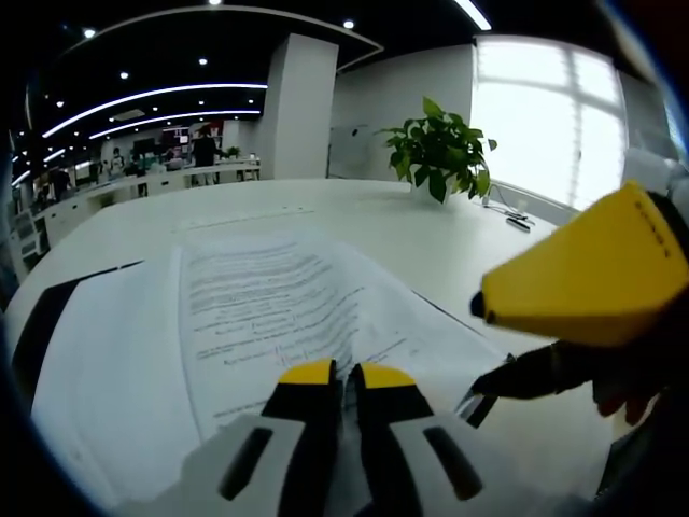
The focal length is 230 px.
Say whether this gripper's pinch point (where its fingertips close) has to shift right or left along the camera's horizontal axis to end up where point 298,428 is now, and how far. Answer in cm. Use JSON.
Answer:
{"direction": "left", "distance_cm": 1.8}

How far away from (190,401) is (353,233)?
317mm

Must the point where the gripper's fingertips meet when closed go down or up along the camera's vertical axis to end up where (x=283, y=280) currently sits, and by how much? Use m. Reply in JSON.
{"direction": "up", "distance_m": 0.039}

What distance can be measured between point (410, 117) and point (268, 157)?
6.116ft

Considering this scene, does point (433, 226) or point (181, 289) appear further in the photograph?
point (433, 226)

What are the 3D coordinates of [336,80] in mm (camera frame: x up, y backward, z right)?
(3402, -3341, -201)

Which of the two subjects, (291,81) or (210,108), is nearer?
(291,81)

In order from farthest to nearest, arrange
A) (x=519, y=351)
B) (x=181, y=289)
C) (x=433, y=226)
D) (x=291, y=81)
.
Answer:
(x=291, y=81)
(x=433, y=226)
(x=181, y=289)
(x=519, y=351)

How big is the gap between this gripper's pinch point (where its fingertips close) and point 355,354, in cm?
1.1

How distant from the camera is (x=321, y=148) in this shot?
271.8cm

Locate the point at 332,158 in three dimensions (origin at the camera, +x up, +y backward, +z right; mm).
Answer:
(1633, -3464, -243)

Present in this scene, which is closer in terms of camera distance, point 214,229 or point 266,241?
point 266,241

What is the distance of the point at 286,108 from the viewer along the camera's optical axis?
2197 millimetres

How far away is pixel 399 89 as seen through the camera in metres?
2.391

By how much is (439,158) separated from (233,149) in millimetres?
5348

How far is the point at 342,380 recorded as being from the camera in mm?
111

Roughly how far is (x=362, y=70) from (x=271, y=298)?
4.134m

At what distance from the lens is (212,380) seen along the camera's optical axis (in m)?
0.094

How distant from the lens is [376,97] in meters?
2.726

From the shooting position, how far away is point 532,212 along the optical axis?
152.5 cm

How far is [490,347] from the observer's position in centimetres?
13.3

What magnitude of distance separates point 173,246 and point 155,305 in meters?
0.162

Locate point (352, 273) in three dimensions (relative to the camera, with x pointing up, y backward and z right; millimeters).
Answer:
(-14, -213, 5)

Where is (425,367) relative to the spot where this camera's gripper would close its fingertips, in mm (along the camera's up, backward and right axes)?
(-6, -2, 43)

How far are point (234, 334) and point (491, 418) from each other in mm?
172

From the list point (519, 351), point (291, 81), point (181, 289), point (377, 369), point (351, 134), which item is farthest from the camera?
point (351, 134)

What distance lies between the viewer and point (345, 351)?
0.419 ft
